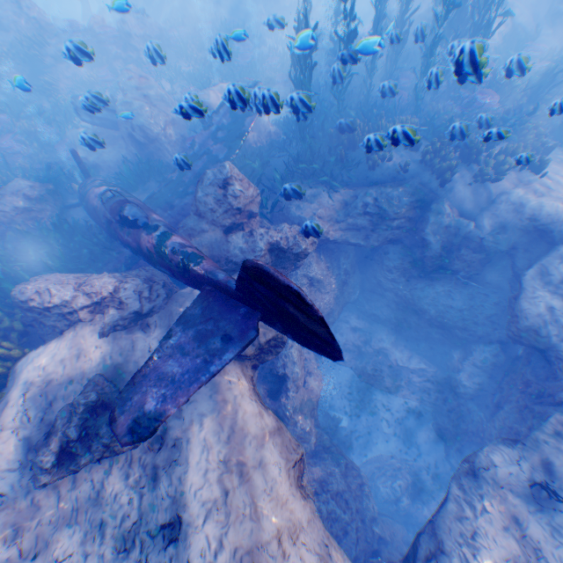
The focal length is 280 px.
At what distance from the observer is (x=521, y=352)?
8.99 meters

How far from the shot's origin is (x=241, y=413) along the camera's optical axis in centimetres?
498

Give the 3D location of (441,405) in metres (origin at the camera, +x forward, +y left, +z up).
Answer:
(11.71, -6.64, -5.18)

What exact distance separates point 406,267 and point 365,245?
2.09 meters

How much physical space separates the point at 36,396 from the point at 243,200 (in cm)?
600

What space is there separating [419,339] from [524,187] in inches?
264

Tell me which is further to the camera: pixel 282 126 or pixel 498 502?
pixel 282 126

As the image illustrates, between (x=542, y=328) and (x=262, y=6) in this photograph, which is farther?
(x=262, y=6)

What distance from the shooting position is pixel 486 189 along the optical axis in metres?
9.30

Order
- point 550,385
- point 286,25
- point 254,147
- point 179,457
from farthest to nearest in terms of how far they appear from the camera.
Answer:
point 254,147 → point 286,25 → point 550,385 → point 179,457

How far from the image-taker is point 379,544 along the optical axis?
25.7 feet

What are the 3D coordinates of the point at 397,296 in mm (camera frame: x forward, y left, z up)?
(11602, -4768, -634)

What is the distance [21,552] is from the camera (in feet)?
13.9

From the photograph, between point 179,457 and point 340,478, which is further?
point 340,478

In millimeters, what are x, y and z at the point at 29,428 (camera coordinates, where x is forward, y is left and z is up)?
(5051, 4522, -2644)

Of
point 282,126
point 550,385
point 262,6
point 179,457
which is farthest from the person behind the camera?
point 262,6

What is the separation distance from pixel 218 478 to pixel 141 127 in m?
12.5

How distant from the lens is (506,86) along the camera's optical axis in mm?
11398

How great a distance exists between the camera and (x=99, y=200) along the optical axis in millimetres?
8234

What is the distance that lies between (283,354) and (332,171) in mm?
6886

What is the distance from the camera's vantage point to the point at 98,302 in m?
6.43

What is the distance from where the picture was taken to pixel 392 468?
11570 mm

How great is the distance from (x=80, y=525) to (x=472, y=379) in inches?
453
